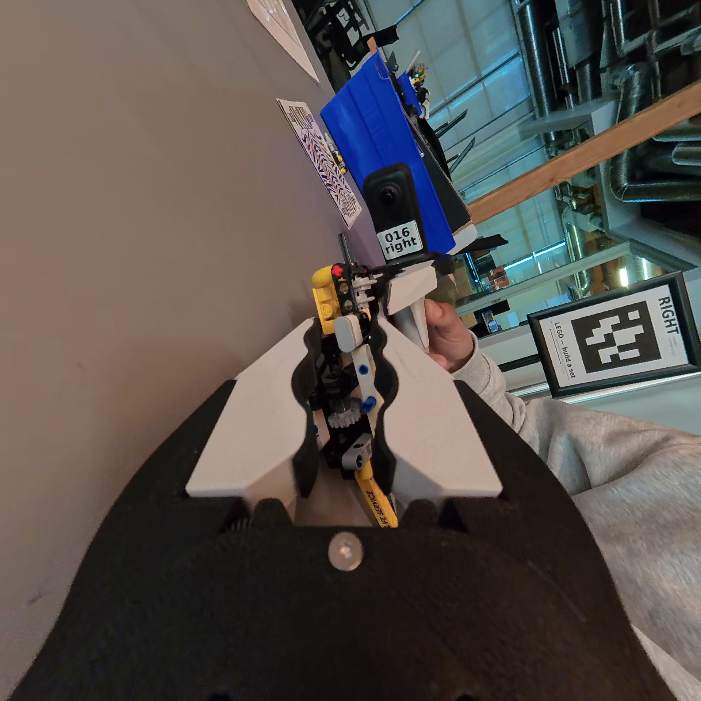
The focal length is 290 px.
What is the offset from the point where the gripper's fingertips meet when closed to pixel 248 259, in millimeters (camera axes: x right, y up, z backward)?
(-62, 40, -25)

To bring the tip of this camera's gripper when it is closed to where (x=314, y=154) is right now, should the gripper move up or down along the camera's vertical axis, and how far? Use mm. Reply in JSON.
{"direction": "up", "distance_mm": 217}

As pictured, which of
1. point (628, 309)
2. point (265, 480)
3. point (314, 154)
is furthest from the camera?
point (628, 309)

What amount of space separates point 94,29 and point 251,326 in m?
0.153

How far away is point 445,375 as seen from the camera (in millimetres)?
97

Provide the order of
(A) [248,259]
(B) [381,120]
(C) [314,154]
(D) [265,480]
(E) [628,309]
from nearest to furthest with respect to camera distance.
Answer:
(D) [265,480] < (A) [248,259] < (C) [314,154] < (B) [381,120] < (E) [628,309]

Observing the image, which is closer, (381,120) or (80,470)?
(80,470)

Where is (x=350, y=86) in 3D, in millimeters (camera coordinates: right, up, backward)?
(0, 358, -399)

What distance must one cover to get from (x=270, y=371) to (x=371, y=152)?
460mm

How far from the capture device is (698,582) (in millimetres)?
223

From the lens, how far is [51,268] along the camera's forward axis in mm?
92

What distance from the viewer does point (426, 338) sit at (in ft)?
0.701

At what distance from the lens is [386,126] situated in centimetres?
41.6

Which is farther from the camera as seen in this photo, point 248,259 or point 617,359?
point 617,359

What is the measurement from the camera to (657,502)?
0.273 meters

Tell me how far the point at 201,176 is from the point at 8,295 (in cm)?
12.0

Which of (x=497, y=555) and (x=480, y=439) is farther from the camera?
(x=480, y=439)

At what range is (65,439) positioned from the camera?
0.269 ft

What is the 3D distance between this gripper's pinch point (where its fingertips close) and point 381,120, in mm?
406

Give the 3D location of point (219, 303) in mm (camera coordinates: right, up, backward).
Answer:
(-65, 23, -147)

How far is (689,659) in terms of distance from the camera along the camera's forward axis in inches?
7.88

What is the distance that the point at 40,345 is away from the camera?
84 mm

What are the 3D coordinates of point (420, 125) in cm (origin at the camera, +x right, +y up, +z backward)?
(34.4, 111.6, -145.6)

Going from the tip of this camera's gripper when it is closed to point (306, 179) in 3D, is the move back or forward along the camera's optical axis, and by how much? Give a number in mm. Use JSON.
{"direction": "forward", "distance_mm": 146}

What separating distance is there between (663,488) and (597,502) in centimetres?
5.5

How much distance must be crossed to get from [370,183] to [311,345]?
0.212 m

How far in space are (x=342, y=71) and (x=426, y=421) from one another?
4.706m
